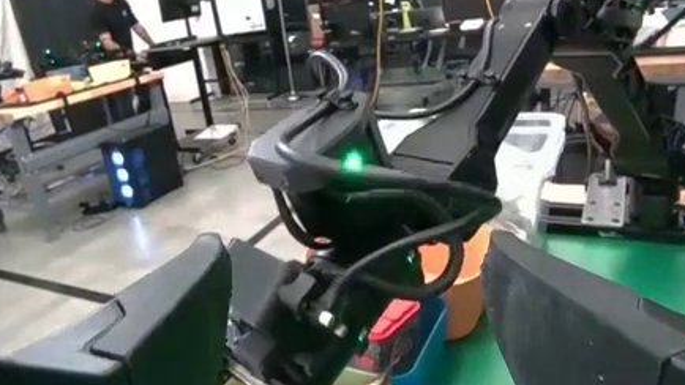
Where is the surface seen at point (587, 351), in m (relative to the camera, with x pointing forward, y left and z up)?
(0.074, -0.034, -0.022)

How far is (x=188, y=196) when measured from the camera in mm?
3506

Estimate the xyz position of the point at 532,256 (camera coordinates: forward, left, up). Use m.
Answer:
(0.094, -0.034, -0.011)

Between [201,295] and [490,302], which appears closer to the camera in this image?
[201,295]

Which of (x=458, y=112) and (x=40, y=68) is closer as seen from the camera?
(x=458, y=112)

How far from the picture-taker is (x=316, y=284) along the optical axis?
23.9 cm

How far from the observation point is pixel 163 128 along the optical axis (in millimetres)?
3528

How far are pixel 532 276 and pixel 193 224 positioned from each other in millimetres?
3110

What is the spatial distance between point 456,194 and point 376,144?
0.057 m

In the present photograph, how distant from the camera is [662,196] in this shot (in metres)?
0.675

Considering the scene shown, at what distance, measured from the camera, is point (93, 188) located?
3536 millimetres

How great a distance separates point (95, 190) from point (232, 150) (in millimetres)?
1229

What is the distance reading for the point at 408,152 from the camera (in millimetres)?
372

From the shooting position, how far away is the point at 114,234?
10.054ft

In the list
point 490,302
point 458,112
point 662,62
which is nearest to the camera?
point 490,302

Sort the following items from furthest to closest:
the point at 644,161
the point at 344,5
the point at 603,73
1. the point at 344,5
2. the point at 644,161
3. the point at 603,73

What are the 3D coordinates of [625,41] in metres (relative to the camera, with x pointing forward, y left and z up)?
(0.467, -0.253, 0.135)

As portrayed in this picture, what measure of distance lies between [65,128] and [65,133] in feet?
0.126

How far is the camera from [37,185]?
3021 mm

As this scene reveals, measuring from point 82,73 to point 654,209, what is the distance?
3479mm

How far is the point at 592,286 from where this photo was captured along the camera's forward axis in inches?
3.19

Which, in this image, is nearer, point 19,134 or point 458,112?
point 458,112
